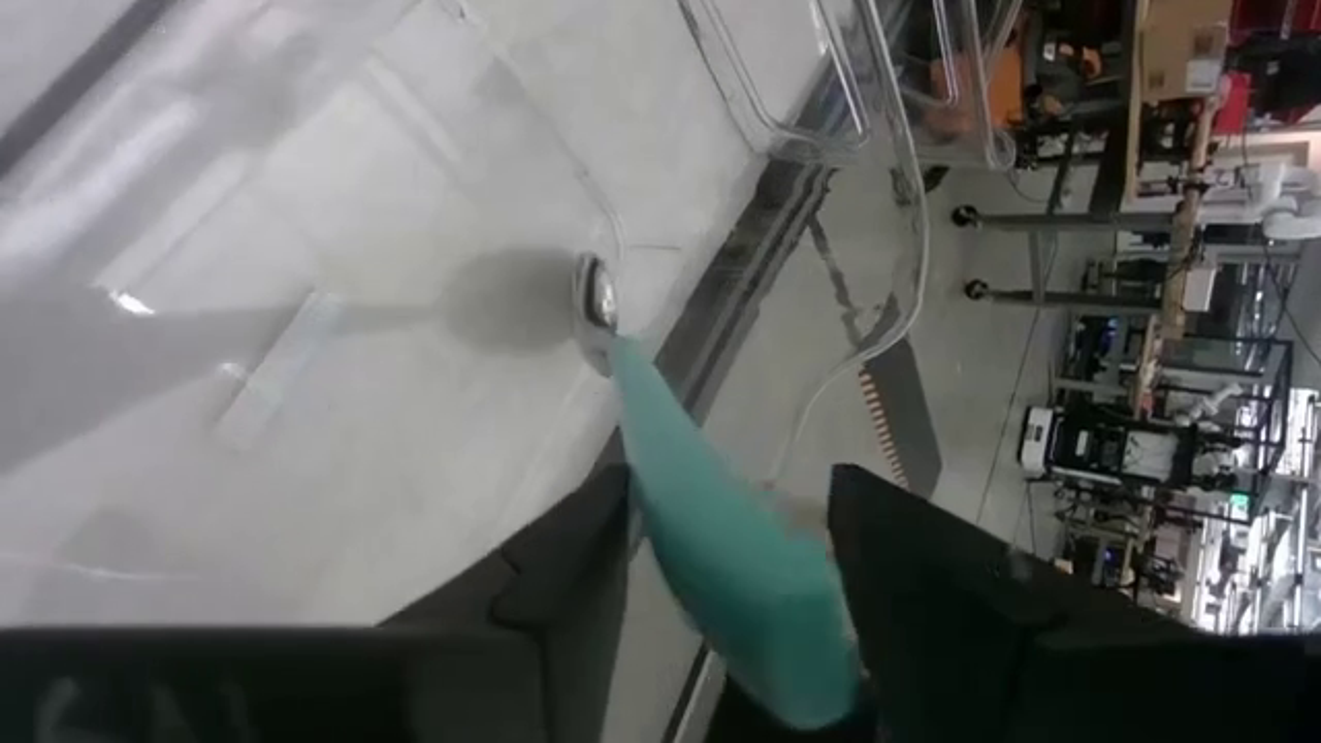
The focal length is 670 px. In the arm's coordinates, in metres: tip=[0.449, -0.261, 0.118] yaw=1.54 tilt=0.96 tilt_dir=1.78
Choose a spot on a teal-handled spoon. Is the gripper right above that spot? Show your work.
Teal-handled spoon: pixel (721, 539)
Going straight down, the gripper lands at: (709, 484)
Offset right in the picture ≈ -0.012 m
Offset up in the picture ≈ -0.004 m
Picture right, in the arm's axes = (cos(yaw), sin(yaw)) = (cos(1.54), sin(1.54)) = (0.031, 1.000)
Picture up, in the arm's axes = (-sin(yaw), cos(yaw)) = (-1.000, 0.031)
Move = offset right · picture right + offset up · picture up = -0.012 · (0.031, 1.000) + (-0.004) · (-1.000, 0.031) = (0.004, -0.012) m
Target = tip + move = (0.449, -0.261) + (0.004, -0.012) = (0.453, -0.273) m
Distance to move = √(0.004² + (-0.012)²) = 0.013 m
Lined up (within 0.02 m)? 0.013 < 0.02, so yes
